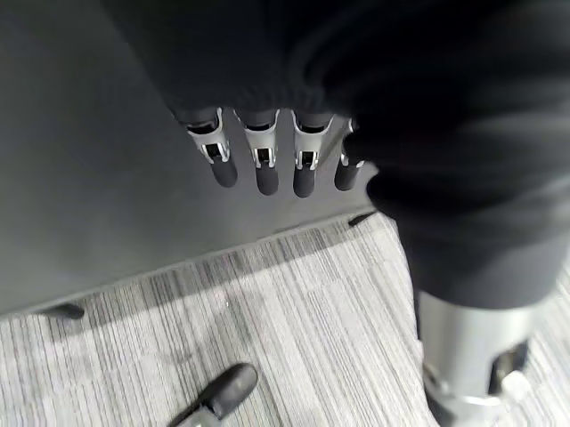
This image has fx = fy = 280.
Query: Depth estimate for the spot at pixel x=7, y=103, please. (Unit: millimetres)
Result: 123mm.
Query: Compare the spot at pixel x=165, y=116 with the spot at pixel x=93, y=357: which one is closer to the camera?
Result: The spot at pixel x=165, y=116.
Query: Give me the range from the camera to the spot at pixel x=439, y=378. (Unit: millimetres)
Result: 88mm.
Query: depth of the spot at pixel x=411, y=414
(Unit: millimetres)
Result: 602mm.
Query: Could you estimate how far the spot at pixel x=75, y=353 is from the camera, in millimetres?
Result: 542mm.
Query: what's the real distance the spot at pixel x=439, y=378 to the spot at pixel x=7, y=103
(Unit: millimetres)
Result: 205mm.
